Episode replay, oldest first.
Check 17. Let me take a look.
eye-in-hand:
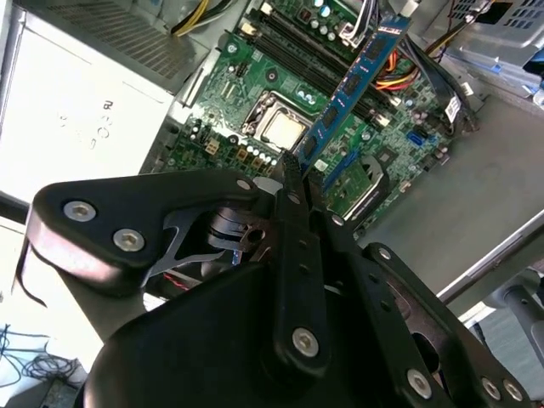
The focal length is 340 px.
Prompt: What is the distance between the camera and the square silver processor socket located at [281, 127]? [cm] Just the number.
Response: 33.3

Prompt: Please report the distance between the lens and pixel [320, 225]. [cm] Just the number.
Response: 12.6

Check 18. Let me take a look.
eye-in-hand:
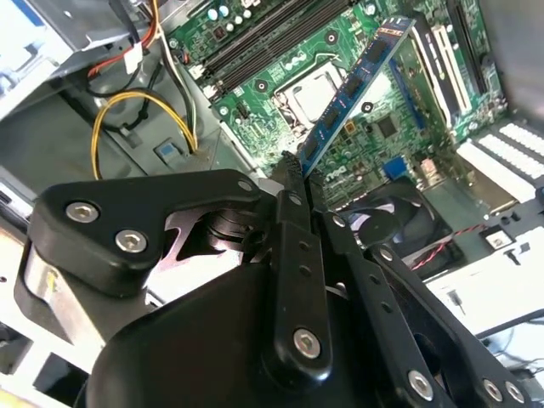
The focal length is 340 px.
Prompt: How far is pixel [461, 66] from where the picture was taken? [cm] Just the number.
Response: 30.6

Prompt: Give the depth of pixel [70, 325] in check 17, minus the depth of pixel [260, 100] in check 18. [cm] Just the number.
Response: -25.2

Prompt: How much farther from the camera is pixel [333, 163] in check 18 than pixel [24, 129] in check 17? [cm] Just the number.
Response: 16.2

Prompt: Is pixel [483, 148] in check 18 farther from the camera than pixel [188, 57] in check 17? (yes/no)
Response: yes

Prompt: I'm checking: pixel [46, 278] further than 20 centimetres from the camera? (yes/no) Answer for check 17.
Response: no

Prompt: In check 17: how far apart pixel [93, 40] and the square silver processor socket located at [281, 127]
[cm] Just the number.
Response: 18.9

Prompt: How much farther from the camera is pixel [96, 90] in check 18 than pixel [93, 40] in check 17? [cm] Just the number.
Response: 13.8

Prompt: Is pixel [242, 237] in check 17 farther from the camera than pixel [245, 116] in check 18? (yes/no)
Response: no

